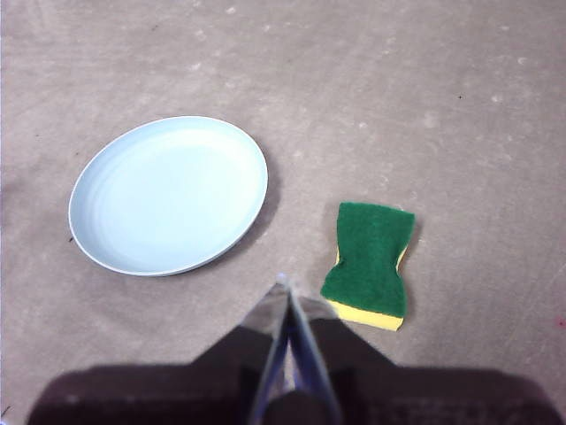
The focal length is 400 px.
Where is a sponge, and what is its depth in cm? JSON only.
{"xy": [363, 288], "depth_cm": 31.7}
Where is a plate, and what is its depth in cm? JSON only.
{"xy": [172, 194], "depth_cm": 41.9}
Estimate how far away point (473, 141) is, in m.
0.434
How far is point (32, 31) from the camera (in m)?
0.639
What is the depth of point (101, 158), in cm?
42.5
